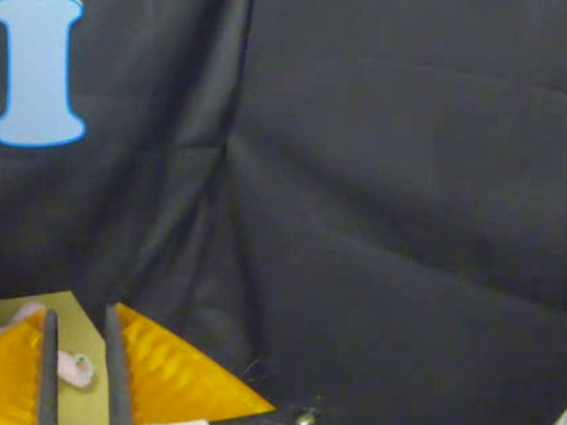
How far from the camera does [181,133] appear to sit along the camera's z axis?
86.9 centimetres

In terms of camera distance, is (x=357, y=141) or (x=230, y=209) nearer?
(x=357, y=141)

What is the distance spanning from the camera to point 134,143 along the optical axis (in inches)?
30.56

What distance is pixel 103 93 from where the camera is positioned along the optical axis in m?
0.691

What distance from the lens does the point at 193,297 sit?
1.117 meters

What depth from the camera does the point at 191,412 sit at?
0.308 ft

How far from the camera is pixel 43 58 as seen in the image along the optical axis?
58.7 centimetres

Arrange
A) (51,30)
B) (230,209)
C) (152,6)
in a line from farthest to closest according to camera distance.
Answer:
(230,209) → (152,6) → (51,30)

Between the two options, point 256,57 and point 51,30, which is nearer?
point 51,30

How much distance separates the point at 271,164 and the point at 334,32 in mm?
323

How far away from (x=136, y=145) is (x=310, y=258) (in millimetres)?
432

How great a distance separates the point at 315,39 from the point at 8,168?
2.061ft

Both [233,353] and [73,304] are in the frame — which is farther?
[233,353]

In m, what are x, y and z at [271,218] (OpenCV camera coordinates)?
(-0.025, 0.014, 0.916)

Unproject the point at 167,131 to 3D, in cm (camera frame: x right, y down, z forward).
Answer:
(-23.5, -18.9, 84.0)

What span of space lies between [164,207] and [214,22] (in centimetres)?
46.9

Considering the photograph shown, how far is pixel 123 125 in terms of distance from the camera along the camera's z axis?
0.744 metres

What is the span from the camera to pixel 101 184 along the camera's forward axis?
2.498 feet

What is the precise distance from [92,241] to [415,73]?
28.15 inches

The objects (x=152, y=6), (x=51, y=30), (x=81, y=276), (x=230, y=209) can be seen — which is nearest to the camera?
(x=51, y=30)

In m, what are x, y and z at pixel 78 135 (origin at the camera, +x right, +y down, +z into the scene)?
(-0.363, -0.156, 0.691)

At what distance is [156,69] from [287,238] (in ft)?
1.523

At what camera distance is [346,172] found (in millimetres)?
785
